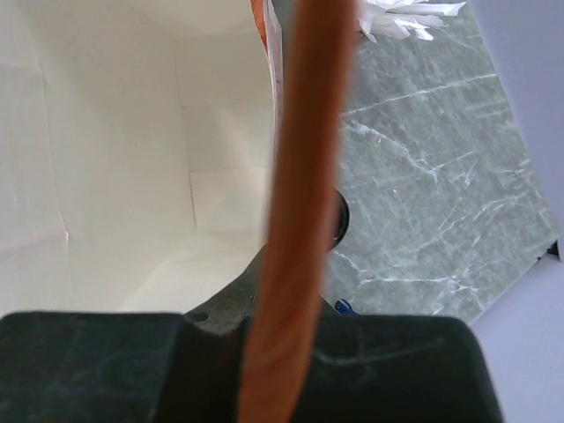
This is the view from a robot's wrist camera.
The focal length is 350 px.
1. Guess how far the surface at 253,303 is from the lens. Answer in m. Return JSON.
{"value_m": 0.085}
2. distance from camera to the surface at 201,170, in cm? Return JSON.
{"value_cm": 29.5}
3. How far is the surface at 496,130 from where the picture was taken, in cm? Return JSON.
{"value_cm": 57.3}
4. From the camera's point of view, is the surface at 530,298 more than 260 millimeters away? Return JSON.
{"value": true}
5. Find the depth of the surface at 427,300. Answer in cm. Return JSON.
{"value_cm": 54.0}
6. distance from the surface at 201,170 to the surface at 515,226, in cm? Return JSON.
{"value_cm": 56.2}
